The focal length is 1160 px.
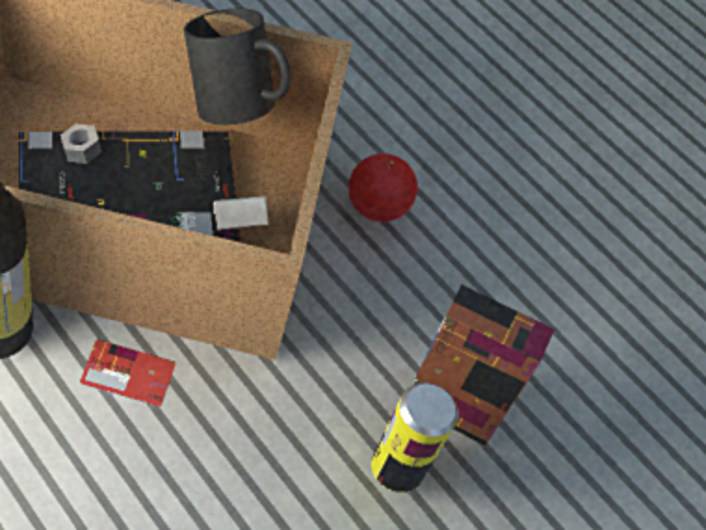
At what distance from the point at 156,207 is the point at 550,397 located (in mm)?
461

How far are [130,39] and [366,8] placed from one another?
37.6cm

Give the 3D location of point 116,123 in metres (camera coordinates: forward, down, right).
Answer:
(1.330, -0.165, -0.275)

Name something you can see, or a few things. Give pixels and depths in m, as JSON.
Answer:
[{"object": "nut", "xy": [77, 138], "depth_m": 1.266}, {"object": "card", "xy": [129, 372], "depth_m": 1.155}, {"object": "box", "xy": [483, 359], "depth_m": 1.083}]

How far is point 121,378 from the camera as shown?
45.27 inches

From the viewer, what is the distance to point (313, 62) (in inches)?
49.20

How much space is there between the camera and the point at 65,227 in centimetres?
106.6

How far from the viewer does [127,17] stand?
1235 mm

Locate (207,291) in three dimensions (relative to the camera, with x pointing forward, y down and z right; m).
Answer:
(1.114, 0.025, -0.141)

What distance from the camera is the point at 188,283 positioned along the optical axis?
1.109 meters

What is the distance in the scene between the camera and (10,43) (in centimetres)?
129.3

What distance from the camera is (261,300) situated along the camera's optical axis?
1.112m

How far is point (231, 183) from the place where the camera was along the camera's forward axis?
1285 mm

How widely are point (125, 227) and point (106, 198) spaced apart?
0.663 feet
